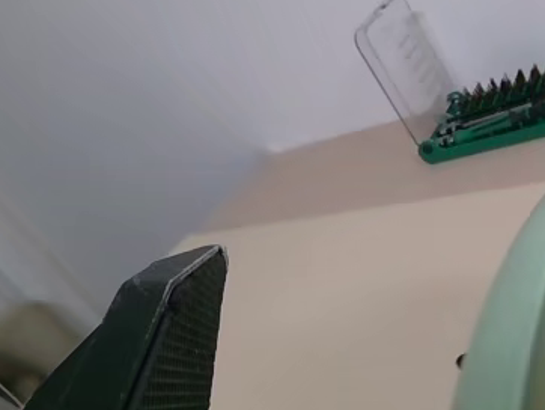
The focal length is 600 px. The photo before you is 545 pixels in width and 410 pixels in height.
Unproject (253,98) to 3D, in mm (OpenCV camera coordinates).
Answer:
(-25, -149, 853)

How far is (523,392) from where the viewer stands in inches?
3.24

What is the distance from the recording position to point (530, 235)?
0.327 ft

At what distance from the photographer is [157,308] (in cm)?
7.4

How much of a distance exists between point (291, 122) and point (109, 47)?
31.0cm

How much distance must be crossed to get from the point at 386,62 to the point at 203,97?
0.343 m

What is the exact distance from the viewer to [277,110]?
2.772 feet

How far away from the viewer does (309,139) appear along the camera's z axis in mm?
850

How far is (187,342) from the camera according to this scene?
80mm

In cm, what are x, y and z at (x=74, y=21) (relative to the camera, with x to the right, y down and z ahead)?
(-29.5, -27.5, 93.4)

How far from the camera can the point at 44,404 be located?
0.208 ft

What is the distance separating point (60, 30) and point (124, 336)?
0.986m

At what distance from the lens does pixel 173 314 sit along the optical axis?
7.5 cm

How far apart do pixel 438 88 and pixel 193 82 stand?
377mm

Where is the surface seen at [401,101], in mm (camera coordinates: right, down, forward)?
(141, -112, 644)

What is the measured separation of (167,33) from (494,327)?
0.829 m

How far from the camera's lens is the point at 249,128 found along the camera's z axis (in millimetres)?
894
